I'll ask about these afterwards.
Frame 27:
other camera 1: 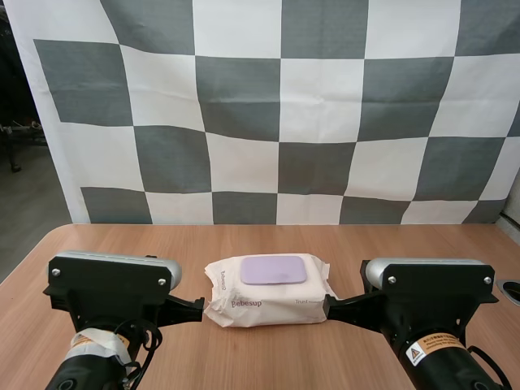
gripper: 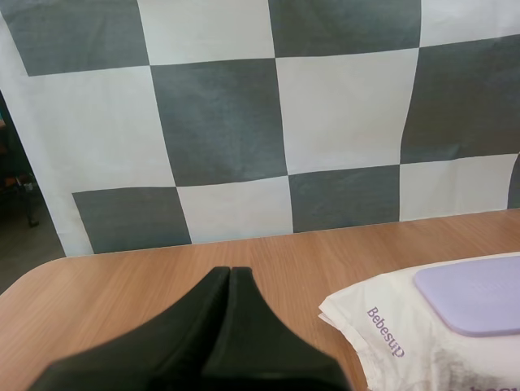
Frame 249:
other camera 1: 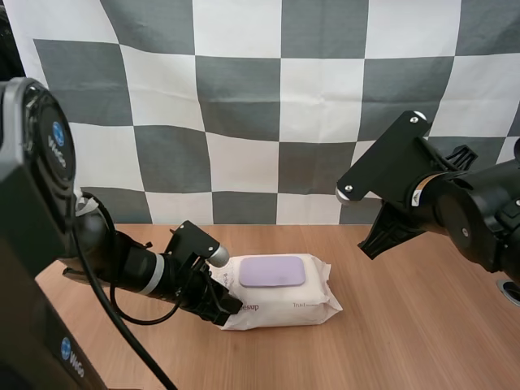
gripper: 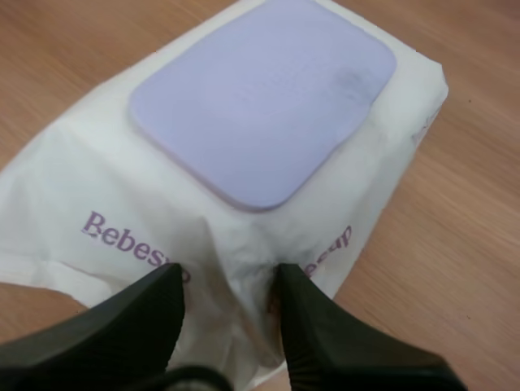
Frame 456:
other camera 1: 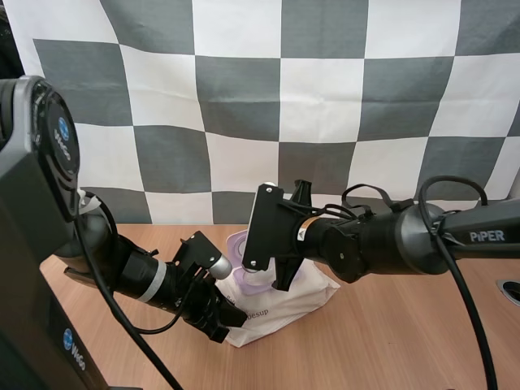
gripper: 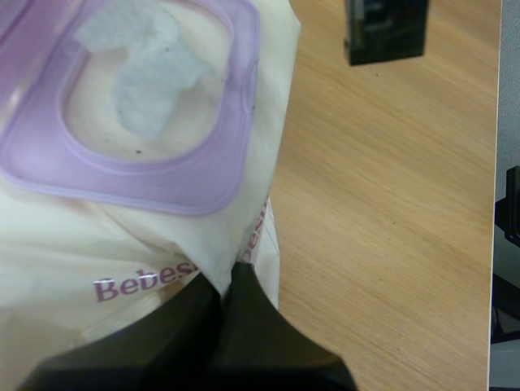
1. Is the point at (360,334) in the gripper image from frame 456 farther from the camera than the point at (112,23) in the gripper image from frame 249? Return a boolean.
False
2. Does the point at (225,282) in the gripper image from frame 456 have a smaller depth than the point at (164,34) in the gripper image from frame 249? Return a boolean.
True
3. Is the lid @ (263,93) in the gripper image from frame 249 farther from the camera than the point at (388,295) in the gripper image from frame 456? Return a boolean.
False
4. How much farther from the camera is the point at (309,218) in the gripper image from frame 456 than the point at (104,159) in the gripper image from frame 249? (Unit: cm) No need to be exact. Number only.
10
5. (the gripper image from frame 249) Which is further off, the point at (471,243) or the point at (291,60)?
point at (471,243)
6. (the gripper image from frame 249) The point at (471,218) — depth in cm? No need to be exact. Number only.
21
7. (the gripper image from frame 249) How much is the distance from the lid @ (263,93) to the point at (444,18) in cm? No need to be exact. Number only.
32
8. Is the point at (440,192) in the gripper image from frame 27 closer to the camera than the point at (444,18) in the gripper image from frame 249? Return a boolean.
False
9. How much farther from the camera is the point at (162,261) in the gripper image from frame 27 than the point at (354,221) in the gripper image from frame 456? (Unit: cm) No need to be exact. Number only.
24
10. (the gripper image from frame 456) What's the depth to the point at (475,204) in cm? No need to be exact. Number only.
24
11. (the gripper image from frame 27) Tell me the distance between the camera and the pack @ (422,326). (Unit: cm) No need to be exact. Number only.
21
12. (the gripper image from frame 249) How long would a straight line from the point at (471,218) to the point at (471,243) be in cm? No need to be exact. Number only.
2
